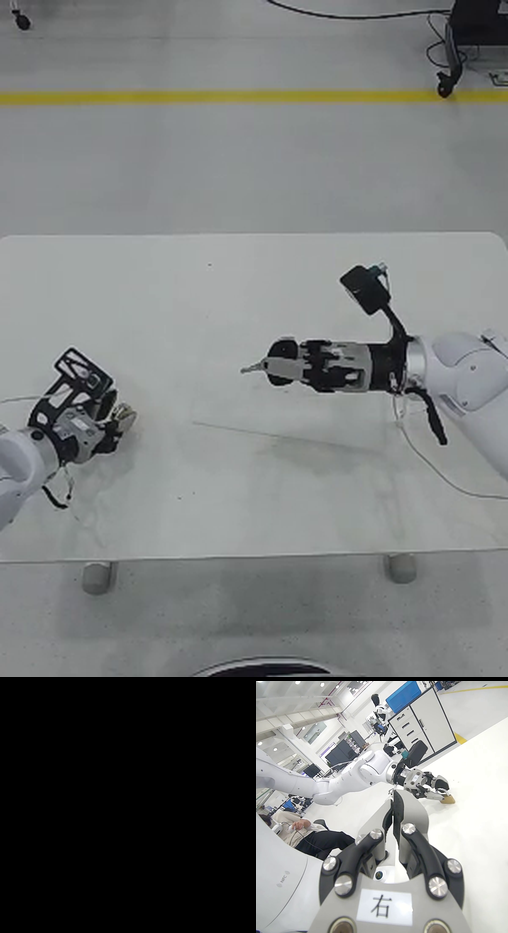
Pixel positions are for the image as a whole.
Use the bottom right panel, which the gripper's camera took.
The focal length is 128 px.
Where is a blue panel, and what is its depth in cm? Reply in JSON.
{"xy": [403, 692], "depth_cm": 162.6}
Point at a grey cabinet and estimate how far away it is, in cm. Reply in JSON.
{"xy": [427, 724], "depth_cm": 187.5}
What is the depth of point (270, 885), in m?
0.26
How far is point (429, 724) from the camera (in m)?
1.87
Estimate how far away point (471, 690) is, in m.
3.38
